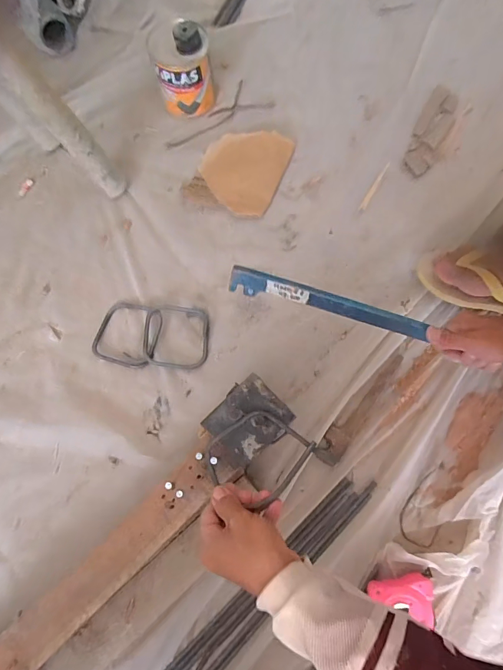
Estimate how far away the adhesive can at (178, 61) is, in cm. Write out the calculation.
Edges: (173, 20), (192, 116)
Physical span ≈ 16.4 cm
Span in pixels = √((192 - 173)² + (116 - 20)²) = 98 px
Focal length ≈ 380 px
Distance = focal length · physical span / span in pixels = 380 · 16.4 / 98 = 63.6 cm
